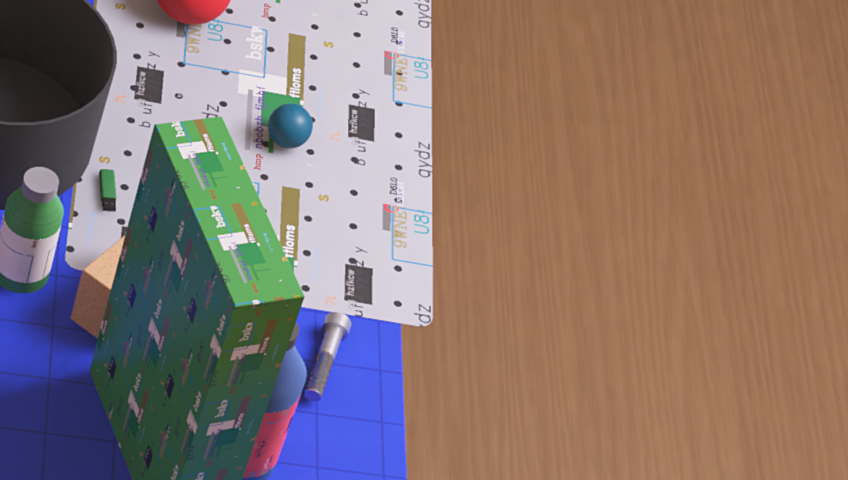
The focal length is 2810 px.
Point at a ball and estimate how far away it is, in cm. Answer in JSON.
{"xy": [290, 125], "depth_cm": 263.5}
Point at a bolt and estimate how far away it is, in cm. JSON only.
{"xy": [327, 353], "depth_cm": 248.3}
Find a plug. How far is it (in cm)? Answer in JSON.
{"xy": [107, 189], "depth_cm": 256.2}
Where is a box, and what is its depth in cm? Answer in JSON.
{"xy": [194, 311], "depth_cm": 217.8}
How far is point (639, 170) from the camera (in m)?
4.028
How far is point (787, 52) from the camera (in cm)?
428.4
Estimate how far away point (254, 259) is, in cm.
213.5
